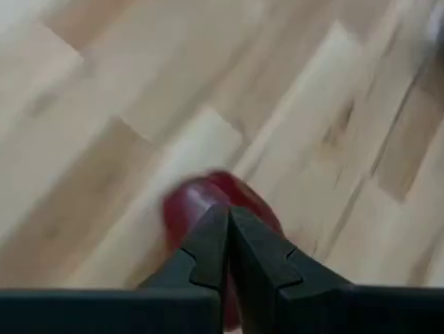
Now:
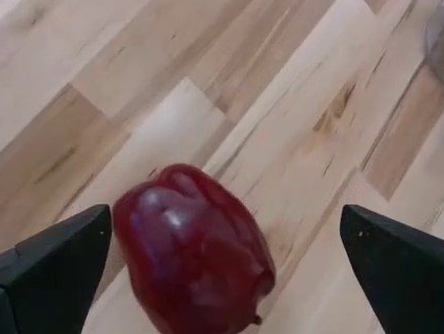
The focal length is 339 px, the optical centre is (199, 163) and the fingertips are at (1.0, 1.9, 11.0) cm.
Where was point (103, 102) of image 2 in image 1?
[142, 128]
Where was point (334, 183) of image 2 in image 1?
[347, 188]
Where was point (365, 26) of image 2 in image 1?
[354, 57]
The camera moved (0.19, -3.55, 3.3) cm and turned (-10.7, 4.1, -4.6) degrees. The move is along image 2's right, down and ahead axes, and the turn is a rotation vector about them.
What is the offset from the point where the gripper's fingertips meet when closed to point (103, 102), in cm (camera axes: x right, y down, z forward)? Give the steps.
Same point in image 1: (142, 128)
Lens distortion: small
Without the rotation = (142, 128) rotated by (10.7, -4.1, 4.6) degrees = (120, 55)
Disparity in y = 55 - 102 = -47 px
Pixels from centre = 55 - 163 = -108 px
Depth = (focal length * move down - pixels from centre * move ahead) / disparity = (339 * (-3.55) - (-108) * 3.3) / (-47) = (-1203.45 - (-356.4)) / (-47) = -847.05 / (-47) = 18.0 cm
Right of the camera = (x - centre x) * depth / focal length = (103 - 199) * 18.0 / 339 = -5.1 cm
Down from the camera = (y - centre y) * depth / focal length = (102 - 163) * 18.0 / 339 = -3.2 cm
From the fingertips = (right, down, depth) - fingertips = (-5.1, -3.2, 18.0) - (1.0, 1.9, 11.0) = (-6.1, -5.1, 7.0) cm
Between the fingers? no
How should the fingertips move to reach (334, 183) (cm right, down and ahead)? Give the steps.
Same point in image 1: (347, 188)
Lens distortion: small
Without the rotation = (347, 188) rotated by (10.7, -4.1, 4.6) degrees = (319, 135)
Disparity in y = 135 - 183 = -48 px
Pixels from centre = 135 - 163 = -28 px
Depth = (focal length * move down - pixels from centre * move ahead) / disparity = (339 * (-3.55) - (-28) * 3.3) / (-48) = (-1203.45 - (-92.4)) / (-48) = -1111.05 / (-48) = 23.1 cm
Right of the camera = (x - centre x) * depth / focal length = (334 - 199) * 23.1 / 339 = 9.2 cm
Down from the camera = (y - centre y) * depth / focal length = (183 - 163) * 23.1 / 339 = 1.4 cm
From the fingertips = (right, down, depth) - fingertips = (9.2, 1.4, 23.1) - (1.0, 1.9, 11.0) = (8.2, -0.5, 12.1) cm
Between the fingers? no
